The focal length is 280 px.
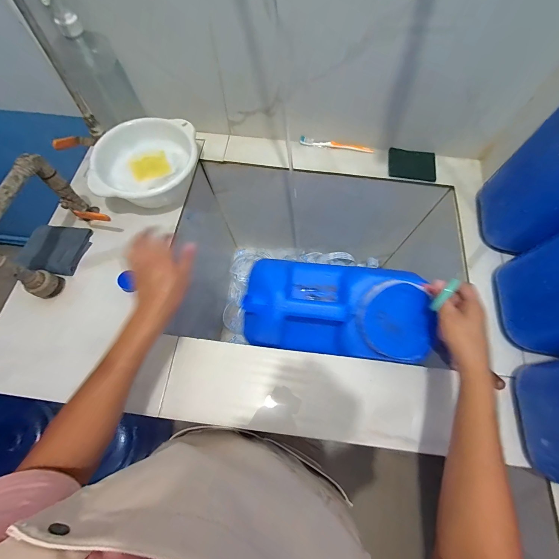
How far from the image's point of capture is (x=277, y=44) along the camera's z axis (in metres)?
0.51

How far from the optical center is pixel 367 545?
3.587 ft

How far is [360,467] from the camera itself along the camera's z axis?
1.21 meters

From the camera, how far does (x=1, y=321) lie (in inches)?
19.72

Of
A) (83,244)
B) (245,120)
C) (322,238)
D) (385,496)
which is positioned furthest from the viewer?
(385,496)

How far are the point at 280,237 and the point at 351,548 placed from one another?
0.80 metres

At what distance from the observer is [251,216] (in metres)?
0.87

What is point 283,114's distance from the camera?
61.2 cm

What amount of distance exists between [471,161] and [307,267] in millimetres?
477

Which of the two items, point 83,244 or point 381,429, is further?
point 83,244

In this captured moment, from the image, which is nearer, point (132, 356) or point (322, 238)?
point (132, 356)

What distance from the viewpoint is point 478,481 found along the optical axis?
11.70 inches

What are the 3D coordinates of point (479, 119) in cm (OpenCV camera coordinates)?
(40.3, -32.4, 56.1)

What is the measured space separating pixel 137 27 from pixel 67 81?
480mm

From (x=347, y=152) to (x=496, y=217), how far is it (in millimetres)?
343

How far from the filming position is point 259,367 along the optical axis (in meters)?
0.47

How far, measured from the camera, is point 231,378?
1.544ft

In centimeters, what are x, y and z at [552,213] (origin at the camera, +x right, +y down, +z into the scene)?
(42.7, -10.3, 43.7)

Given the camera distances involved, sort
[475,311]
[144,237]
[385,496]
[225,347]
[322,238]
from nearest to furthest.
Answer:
[475,311] < [144,237] < [225,347] < [322,238] < [385,496]

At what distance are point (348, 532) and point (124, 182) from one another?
2.155 ft

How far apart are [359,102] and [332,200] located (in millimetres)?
220

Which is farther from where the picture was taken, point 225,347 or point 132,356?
point 225,347

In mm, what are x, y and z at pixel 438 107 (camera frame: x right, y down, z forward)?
(320, -348, 562)
